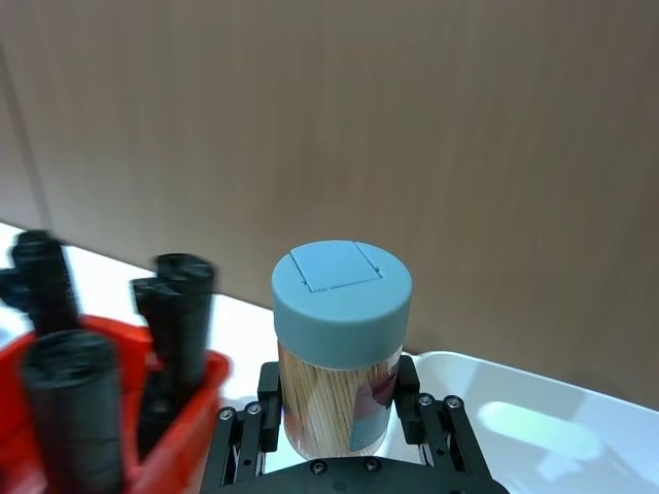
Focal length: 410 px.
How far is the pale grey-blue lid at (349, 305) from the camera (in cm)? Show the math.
True span ≈ 4.1 cm
Endpoints: (273, 294), (407, 314)
Span in the image = sqrt((407 - 273)^2 + (314 - 294)^2) = 135 px
Depth = focal length * true span / span in the image = 410 * 4.1 / 135 = 12.5 cm
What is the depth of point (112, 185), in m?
0.527
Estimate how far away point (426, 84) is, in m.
0.333
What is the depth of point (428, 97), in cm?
33.6
